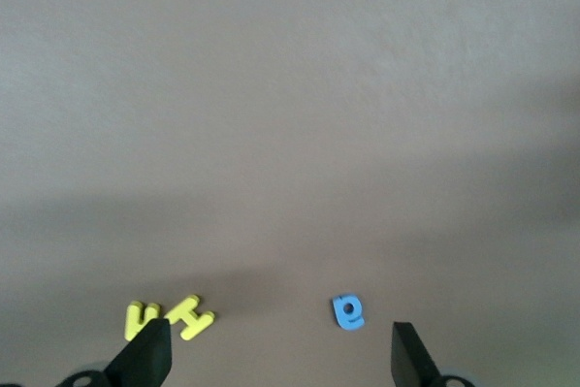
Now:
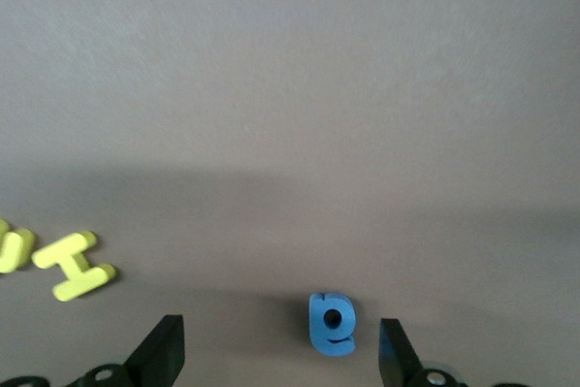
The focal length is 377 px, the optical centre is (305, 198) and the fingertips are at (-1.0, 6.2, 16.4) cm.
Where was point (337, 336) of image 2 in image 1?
[352, 317]
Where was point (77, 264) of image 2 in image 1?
[192, 316]
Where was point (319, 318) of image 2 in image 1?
[340, 310]
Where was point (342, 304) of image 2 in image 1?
[352, 299]
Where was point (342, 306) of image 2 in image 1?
[353, 300]
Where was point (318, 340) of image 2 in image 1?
[342, 322]
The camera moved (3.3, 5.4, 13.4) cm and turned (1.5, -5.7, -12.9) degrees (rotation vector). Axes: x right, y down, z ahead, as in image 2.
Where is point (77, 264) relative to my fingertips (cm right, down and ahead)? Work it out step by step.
In image 1: (192, 316)
Lens distortion: small
Without the rotation = (192, 316) rotated by (-1.5, 5.7, 12.9) degrees = (207, 300)
Disparity in x = 207 - 77 = 130 px
Pixels from centre = 207 - 305 = -98 px
Depth = (focal length × move right - pixels from centre × move ahead) / disparity = (377 × 3.3 - (-98) × 13.4) / 130 = (1244.1 - (-1313.2)) / 130 = 2557.3 / 130 = 19.7 cm
Right of the camera ≈ -12.1 cm
Down from the camera ≈ 3.5 cm
Offset = (right, down, depth) - fingertips = (-12.1, 3.5, 19.7) - (-1.0, 6.2, 16.4) = (-11.1, -2.7, 3.3) cm
Between the fingers? no
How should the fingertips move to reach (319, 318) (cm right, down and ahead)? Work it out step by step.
In image 1: (340, 310)
Lens distortion: small
Without the rotation = (340, 310) rotated by (-1.5, 5.7, 12.9) degrees = (351, 331)
Disparity in x = 351 - 319 = 32 px
Pixels from centre = 351 - 305 = 46 px
Depth = (focal length × move right - pixels from centre × move ahead) / disparity = (377 × 3.3 - 46 × 13.4) / 32 = (1244.1 - 616.4) / 32 = 627.7 / 32 = 19.6 cm
Right of the camera = (x - centre x) × depth / focal length = (319 - 305) × 19.6 / 377 = 0.7 cm
Down from the camera = (y - centre y) × depth / focal length = (318 - 198) × 19.6 / 377 = 6.2 cm
Offset = (right, down, depth) - fingertips = (0.7, 6.2, 19.6) - (-1.0, 6.2, 16.4) = (1.7, 0.0, 3.2) cm
Between the fingers? no
